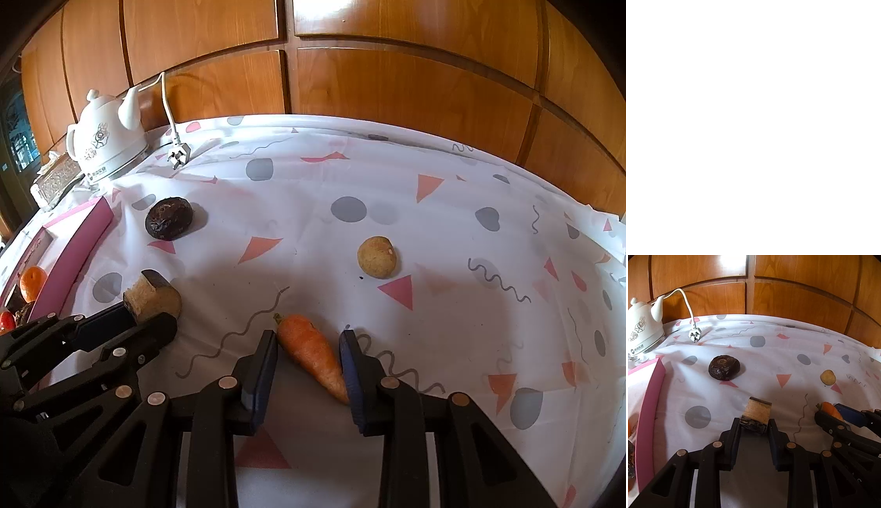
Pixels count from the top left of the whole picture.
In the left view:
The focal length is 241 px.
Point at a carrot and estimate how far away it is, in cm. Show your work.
Location: (311, 350)
Edges: (303, 369), (329, 342)
Apparent span = √((329 - 303)² + (369 - 342)²) = 37 px
Physical span ≈ 1.8 cm
Depth = focal length × physical span / apparent span = 241 × 1.8 / 37 = 11.7 cm
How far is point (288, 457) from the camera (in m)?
0.085
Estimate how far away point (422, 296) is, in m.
0.143
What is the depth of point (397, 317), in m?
0.134
